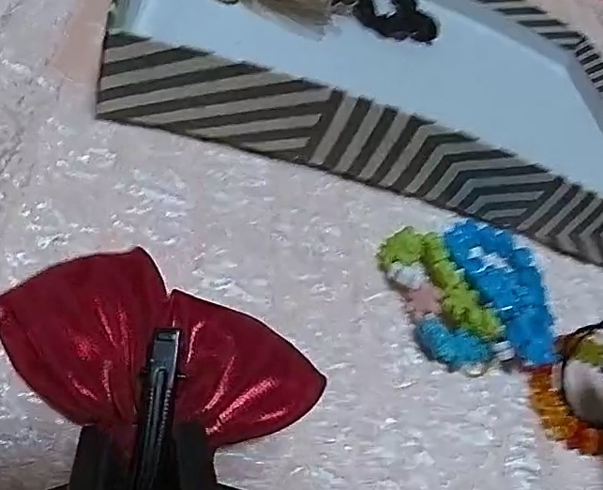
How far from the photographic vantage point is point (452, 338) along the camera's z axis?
185 millimetres

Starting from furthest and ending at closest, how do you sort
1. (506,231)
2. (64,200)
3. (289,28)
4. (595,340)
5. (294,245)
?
(289,28), (506,231), (595,340), (294,245), (64,200)

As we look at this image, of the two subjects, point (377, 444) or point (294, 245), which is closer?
point (377, 444)

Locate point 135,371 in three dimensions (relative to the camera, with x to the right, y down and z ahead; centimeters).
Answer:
(-3.8, 3.0, 12.8)

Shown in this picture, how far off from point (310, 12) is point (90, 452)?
9.97 inches

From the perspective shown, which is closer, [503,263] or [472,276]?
[472,276]

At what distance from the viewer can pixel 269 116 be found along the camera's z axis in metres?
0.198

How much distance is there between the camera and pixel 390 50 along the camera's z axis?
31.1 cm

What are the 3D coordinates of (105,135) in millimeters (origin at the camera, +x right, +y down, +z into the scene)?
(-67, -39, 192)

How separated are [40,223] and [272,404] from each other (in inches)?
3.38

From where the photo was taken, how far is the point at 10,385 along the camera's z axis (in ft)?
0.409

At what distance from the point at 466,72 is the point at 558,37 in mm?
144

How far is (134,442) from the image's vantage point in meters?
0.115

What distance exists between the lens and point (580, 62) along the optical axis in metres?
0.406

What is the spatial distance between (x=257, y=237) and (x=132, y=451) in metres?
0.090

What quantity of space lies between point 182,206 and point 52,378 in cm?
7.5

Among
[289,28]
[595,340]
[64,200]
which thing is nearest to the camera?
[64,200]

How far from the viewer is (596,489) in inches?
7.20

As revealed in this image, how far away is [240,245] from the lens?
182mm

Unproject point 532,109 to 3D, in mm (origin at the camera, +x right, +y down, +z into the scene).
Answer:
(152, -86, 343)

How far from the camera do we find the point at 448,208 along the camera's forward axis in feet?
0.776

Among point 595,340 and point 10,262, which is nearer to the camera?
point 10,262

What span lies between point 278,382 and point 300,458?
0.022m
